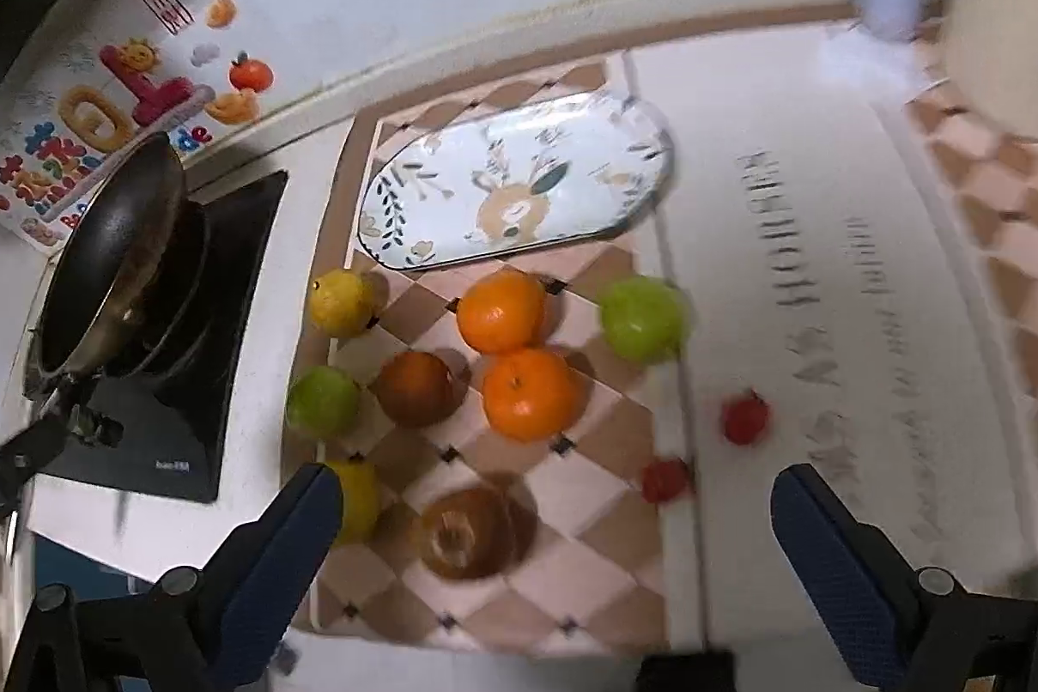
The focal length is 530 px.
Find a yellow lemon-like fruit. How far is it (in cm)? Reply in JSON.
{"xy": [341, 301], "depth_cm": 40.8}
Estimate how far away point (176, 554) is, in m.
0.40
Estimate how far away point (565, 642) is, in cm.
28.9
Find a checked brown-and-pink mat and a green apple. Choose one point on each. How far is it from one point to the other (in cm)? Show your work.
Checked brown-and-pink mat: at (611, 559), depth: about 30.6 cm
Green apple: at (643, 316), depth: about 32.3 cm
Offset across the image: about 15.2 cm
Depth offset = 32.3 - 30.6 = 1.7 cm
Distance = sqrt(offset across the image^2 + depth offset^2) = sqrt(15.2^2 + 1.7^2) = 15.3 cm
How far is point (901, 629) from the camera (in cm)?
5.6
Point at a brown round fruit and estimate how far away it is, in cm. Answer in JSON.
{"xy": [470, 533], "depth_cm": 28.3}
